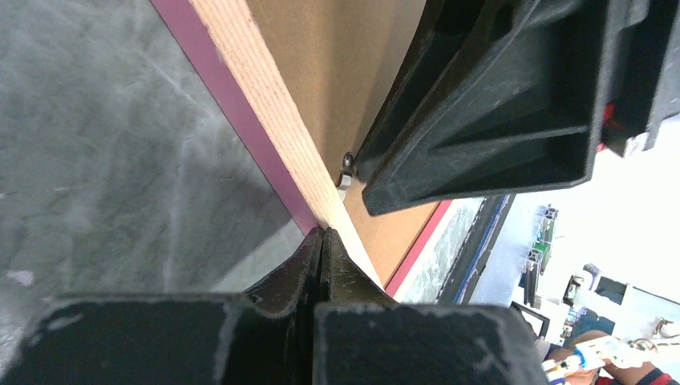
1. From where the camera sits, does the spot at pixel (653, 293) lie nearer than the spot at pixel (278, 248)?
no
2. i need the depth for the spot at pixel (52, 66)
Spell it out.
eighty-one millimetres
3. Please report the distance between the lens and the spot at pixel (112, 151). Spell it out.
ninety-six millimetres
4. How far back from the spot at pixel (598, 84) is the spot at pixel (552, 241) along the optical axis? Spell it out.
eight hundred twenty-one millimetres
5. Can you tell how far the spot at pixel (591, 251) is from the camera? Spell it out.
two thousand one hundred eighty-seven millimetres
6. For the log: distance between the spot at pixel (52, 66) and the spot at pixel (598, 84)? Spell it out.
one hundred forty-one millimetres
